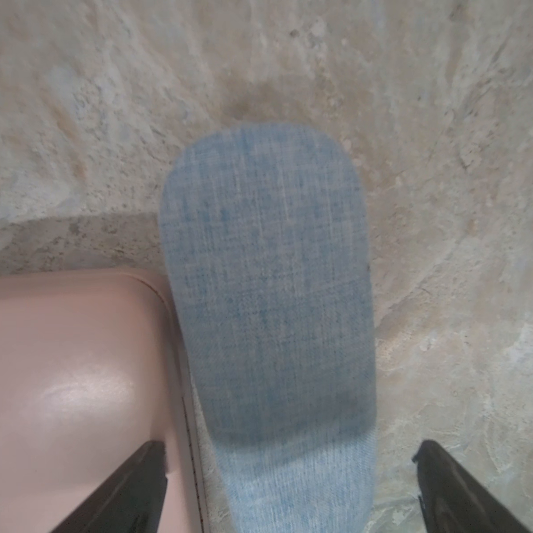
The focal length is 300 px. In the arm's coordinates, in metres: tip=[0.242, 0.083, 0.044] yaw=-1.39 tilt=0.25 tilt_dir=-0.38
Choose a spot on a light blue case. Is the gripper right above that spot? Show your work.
Light blue case: at (266, 276)
Going straight down, the gripper lands at: (289, 447)
Offset right in the image ≈ -0.006 m
Offset up in the image ≈ 0.054 m
Image right, in the arm's axes = (cos(yaw), sin(yaw)) = (cos(-1.39), sin(-1.39)) = (0.180, -0.984)
Image up, in the arm's axes = (-sin(yaw), cos(yaw)) = (0.984, 0.180)
Move = offset right · image right + offset up · image up = -0.006 · (0.180, -0.984) + 0.054 · (0.984, 0.180) = (0.052, 0.016) m
Target = tip + move = (0.242, 0.083) + (0.052, 0.016) = (0.294, 0.099) m
Length of the move = √(0.052² + 0.016²) = 0.054 m
Lined up (within 0.02 m)? 0.054 ≥ 0.02, so no
